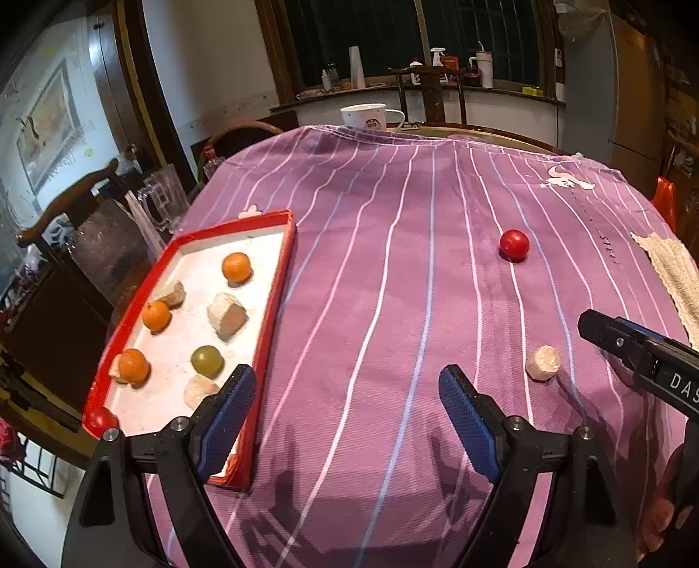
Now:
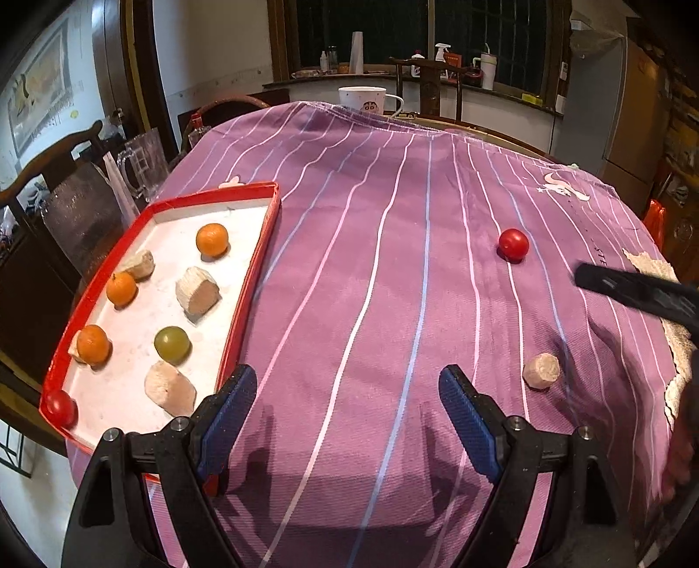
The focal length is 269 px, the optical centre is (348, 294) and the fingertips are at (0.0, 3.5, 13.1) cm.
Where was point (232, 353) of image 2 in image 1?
[260, 365]
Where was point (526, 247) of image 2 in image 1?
[527, 246]
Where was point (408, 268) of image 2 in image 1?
[414, 278]
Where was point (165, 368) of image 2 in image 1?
[202, 381]
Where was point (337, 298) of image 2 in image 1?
[351, 311]
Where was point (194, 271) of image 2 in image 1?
[222, 296]
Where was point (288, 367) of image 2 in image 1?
[308, 375]
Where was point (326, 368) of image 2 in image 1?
[342, 374]
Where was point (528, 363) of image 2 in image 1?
[529, 356]
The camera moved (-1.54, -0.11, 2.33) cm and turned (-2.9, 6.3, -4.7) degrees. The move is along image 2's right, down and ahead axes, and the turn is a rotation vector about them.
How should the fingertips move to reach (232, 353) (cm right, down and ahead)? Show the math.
In image 1: (260, 365)
Lens distortion: too large to triangulate
Depth by eye ≈ 15.2 cm
Right of the camera ≈ -7.2 cm
Down from the camera ≈ 3.6 cm
Offset = (right, down, depth) − fingertips = (-7.2, 3.6, 15.2) − (0.0, 3.5, 13.1) = (-7.2, 0.1, 2.1) cm
If I closed now, would that point be between the fingertips? no
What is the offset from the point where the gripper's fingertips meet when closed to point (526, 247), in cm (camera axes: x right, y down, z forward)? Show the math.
In image 1: (527, 246)
Lens distortion: noticeable, but triangulation still works here
Without the rotation = (527, 246) rotated by (2.9, -6.3, 4.7) degrees = (492, 248)
Shift in x = 492 − 526 = -34 px
Pixels from centre = 492 − 348 = 144 px
Depth = (focal length × move right − pixels from centre × move ahead) ÷ shift = (269 × (-1.54) − 144 × 2.33) ÷ (-34) = (-414.26 − 335.52) ÷ (-34) = -749.78 ÷ (-34) = 22.1 cm
Right of the camera ≈ 17.6 cm
Down from the camera ≈ -4.6 cm
Offset = (right, down, depth) − fingertips = (17.6, -4.6, 22.1) − (0.0, 3.5, 13.1) = (17.6, -8.1, 9.0) cm
If I closed now, would that point be between the fingertips? no
